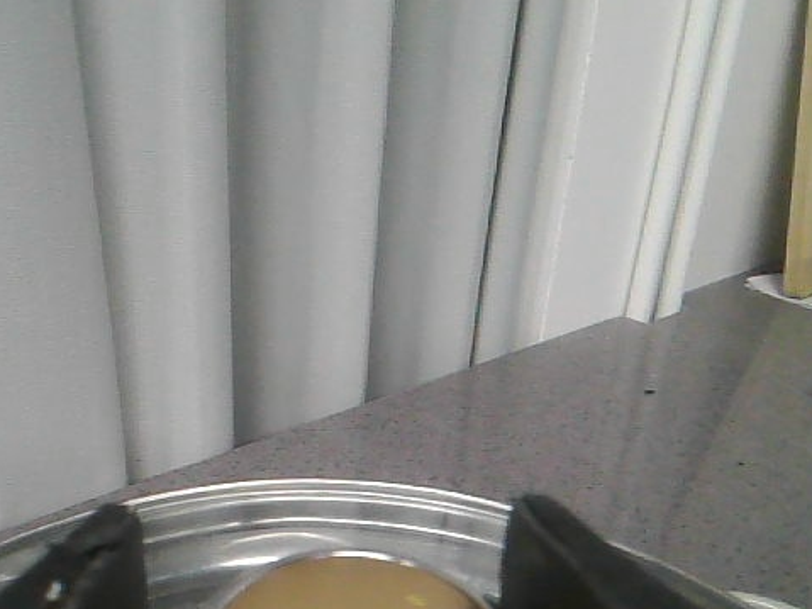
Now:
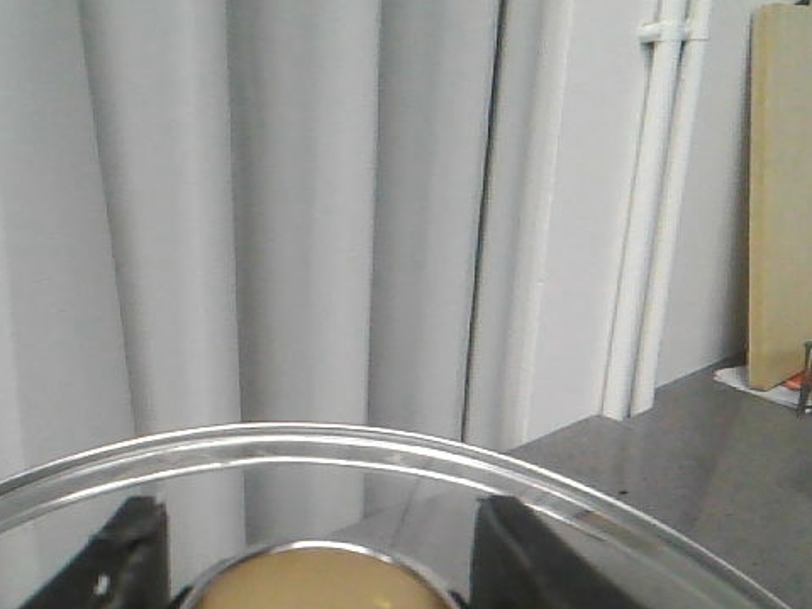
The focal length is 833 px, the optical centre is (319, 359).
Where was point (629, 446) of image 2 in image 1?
[654, 348]
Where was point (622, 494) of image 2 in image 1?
[647, 393]
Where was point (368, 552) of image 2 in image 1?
moved
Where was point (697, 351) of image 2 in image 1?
[729, 260]
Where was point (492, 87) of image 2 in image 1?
out of view
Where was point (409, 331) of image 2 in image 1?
[424, 203]
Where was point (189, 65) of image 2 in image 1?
out of view
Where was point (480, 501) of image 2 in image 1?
on the gripper
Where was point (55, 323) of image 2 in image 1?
[10, 134]
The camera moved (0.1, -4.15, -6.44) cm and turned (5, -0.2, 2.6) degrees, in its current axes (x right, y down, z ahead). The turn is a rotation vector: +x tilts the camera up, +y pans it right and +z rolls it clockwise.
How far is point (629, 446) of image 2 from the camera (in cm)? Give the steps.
In image 1: (654, 348)
Lens distortion: small
Corrected for the turn = (654, 348) rotated by (-5, 0.2, -2.6) degrees = (659, 405)
Parallax in y = 405 - 446 = -41 px
Pixels from centre = 405 - 359 = 46 px
Depth = (focal length × move down - pixels from centre × move ahead) / parallax = (833 × (-4.15) - 46 × (-6.44)) / (-41) = (-3456.95 - (-296.24)) / (-41) = -3160.71 / (-41) = 77.1 cm
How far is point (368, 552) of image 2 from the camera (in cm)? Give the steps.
In image 1: it moved, so can't triangulate
Depth ≈ 11.0 cm
